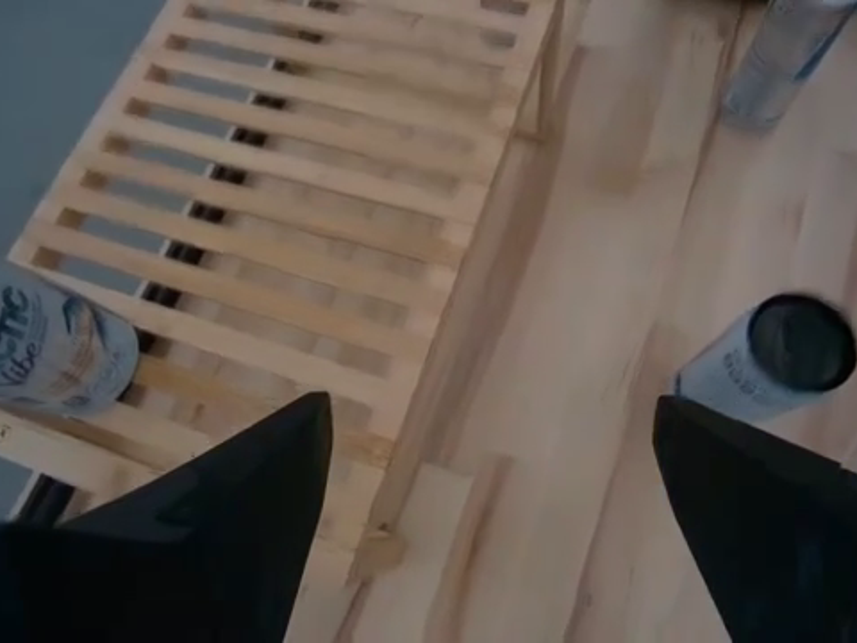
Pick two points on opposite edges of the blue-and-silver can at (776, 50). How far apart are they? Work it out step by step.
True size: about 5.2 cm
Edge pixels: (755, 36), (810, 74)
Size in the image = sqrt((810 - 755)^2 + (74 - 36)^2) = 67 px
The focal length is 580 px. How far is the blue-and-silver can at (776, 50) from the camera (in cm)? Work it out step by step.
Depth = focal length * true size / size in the image = 580 * 5.2 / 67 = 45.0 cm
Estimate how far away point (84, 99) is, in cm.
170.9
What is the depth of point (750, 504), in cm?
8.0
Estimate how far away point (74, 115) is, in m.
1.693
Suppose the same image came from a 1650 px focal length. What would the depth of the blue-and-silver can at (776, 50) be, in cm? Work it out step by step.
Depth = focal length * true size / size in the image = 1650 * 5.2 / 67 = 128.1 cm
